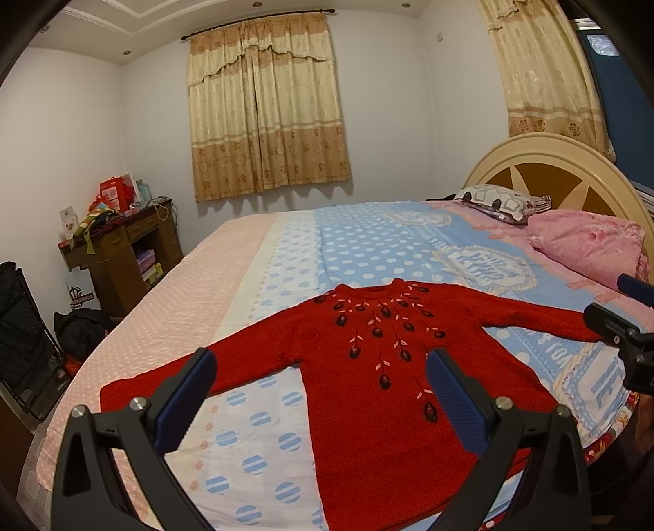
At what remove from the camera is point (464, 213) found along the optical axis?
3.772 feet

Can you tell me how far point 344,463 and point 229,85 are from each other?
2601mm

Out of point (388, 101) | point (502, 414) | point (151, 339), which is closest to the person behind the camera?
point (502, 414)

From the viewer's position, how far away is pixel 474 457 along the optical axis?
0.652 feet

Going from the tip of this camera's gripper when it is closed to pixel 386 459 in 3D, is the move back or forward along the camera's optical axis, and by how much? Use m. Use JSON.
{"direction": "forward", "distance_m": 0.100}

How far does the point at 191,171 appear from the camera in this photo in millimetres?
2059

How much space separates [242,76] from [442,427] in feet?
8.55

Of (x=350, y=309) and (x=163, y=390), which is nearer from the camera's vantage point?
(x=163, y=390)

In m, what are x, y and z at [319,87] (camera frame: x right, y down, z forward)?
(-0.005, -1.708, 1.766)

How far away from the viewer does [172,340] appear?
457mm

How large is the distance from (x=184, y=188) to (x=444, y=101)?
2.63 metres

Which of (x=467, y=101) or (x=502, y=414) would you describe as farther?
(x=467, y=101)

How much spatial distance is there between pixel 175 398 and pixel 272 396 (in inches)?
11.85

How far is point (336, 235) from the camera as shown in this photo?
97.5cm

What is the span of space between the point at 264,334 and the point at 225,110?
2240mm

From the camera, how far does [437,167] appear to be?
2.13 meters

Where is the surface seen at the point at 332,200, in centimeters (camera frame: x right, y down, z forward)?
(11.9, -73.3, 230.1)

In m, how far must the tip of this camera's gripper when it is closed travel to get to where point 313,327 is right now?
0.34

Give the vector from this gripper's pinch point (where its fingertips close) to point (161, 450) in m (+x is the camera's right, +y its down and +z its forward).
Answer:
(-0.051, 0.021, -0.077)

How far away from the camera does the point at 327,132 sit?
196.7 cm

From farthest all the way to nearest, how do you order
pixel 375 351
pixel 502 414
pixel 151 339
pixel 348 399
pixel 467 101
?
1. pixel 467 101
2. pixel 151 339
3. pixel 375 351
4. pixel 348 399
5. pixel 502 414

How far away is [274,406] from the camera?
0.32 m

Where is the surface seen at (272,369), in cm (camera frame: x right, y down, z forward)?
(-7.8, 15.0, 38.3)

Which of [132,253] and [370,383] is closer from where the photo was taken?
[370,383]

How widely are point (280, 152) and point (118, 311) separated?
186.2 cm

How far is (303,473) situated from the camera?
229mm

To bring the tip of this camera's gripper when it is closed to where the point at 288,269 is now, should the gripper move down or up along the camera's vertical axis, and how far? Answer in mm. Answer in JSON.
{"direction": "up", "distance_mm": 58}
